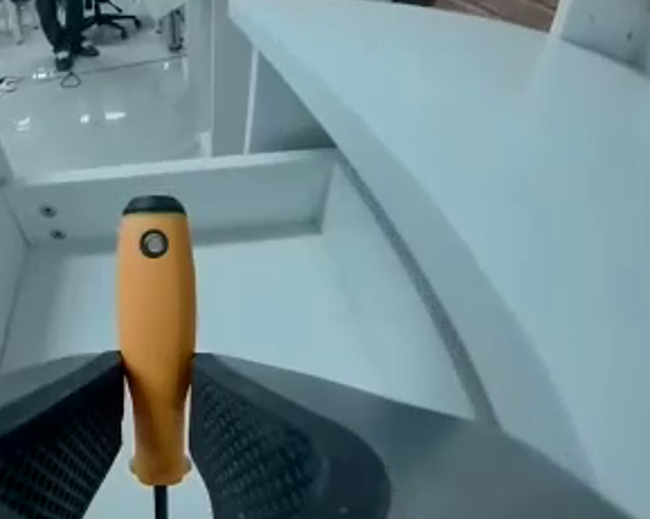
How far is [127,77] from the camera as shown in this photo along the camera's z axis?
60.12 inches

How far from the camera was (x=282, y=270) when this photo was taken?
30.8 cm

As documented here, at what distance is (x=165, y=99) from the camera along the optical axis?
1457 mm

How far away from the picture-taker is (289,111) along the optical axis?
265 mm

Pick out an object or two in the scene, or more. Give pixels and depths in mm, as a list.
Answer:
- orange-handled screwdriver (154,333): 104 mm

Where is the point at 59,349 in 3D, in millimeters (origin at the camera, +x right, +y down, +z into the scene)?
(-188, 79, 202)

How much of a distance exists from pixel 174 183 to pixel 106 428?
0.659 feet

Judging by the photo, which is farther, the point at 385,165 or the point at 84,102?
the point at 84,102

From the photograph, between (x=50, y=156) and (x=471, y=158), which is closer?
(x=471, y=158)

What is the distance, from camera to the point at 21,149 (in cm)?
100.3

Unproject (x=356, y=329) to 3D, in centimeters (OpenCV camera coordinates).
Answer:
(2.6, 5.5, 29.1)

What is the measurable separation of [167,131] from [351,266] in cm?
135.3

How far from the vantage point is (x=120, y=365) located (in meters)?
0.098

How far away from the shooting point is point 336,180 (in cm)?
29.8

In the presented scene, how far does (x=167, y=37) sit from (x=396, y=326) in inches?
94.28

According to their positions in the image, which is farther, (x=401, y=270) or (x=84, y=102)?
(x=84, y=102)

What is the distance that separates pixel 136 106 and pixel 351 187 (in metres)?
1.587

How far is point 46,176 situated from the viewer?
0.196m
